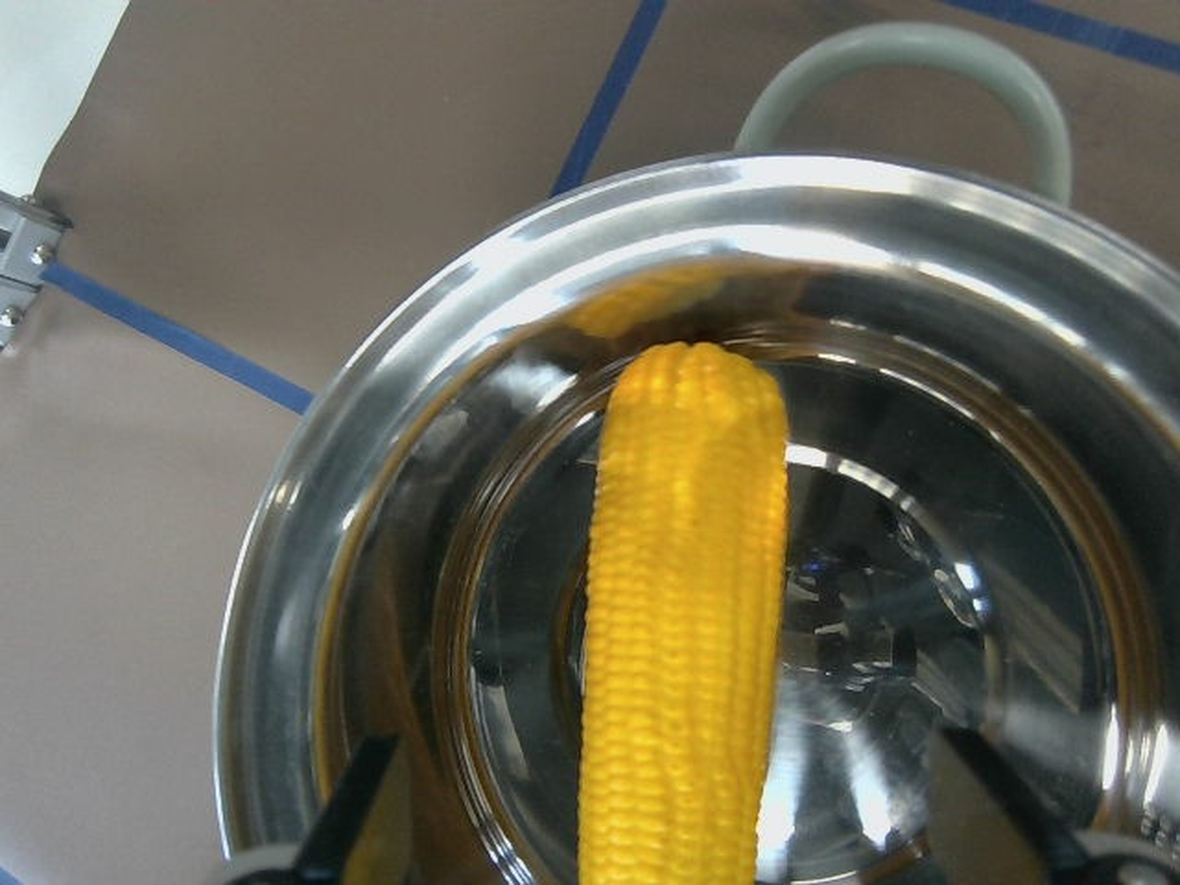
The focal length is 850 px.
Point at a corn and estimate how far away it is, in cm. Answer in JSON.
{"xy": [690, 506], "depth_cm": 21.4}
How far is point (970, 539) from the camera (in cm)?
23.7
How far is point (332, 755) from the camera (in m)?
0.211
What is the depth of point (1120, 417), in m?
0.176
